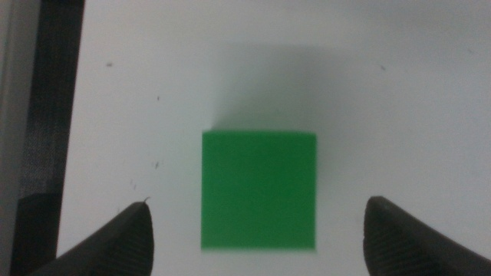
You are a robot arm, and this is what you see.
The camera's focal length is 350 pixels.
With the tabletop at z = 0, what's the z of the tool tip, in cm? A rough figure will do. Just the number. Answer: 8
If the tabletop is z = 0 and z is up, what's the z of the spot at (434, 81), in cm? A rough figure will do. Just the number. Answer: 0
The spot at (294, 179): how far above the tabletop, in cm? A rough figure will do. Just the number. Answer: 5
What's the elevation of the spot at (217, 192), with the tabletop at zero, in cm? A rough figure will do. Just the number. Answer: 5
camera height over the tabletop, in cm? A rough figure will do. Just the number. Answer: 20
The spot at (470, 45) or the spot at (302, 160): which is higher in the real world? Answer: spot at (302, 160)
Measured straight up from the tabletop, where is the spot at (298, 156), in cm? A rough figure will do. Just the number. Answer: 5
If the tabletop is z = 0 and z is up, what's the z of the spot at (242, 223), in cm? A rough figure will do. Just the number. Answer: 5
